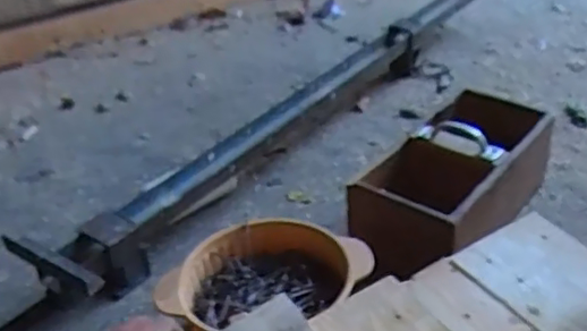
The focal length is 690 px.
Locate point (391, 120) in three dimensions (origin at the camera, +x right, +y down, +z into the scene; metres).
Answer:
(0.200, -0.091, 1.400)

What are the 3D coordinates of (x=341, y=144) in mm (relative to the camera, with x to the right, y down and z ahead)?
(93, -40, 1324)

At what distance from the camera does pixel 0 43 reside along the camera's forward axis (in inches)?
68.58

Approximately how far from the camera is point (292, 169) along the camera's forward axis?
4.103 ft

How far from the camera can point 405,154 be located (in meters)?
1.02

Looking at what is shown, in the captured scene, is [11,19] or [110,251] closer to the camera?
[110,251]

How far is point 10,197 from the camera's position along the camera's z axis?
1.25 meters

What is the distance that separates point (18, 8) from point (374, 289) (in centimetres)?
132.0

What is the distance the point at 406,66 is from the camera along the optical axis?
4.936 ft

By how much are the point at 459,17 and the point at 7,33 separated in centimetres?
111.1

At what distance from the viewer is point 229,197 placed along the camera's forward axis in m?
1.19

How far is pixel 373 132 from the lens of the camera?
53.20 inches

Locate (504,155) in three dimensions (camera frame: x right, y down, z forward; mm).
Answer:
(310, -14, 990)

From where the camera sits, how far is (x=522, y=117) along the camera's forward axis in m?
1.03

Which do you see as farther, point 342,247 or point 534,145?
point 534,145

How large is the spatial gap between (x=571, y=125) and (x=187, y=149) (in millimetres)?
746

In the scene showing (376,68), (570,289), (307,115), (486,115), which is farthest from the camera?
(376,68)

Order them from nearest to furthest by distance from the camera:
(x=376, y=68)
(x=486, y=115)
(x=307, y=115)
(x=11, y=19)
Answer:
(x=486, y=115) → (x=307, y=115) → (x=376, y=68) → (x=11, y=19)

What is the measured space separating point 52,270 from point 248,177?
1.270ft

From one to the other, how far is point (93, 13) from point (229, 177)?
3.496ft

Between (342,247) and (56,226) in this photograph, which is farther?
(56,226)

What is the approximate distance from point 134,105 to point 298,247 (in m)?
0.74

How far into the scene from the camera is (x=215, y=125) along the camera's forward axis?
4.735ft
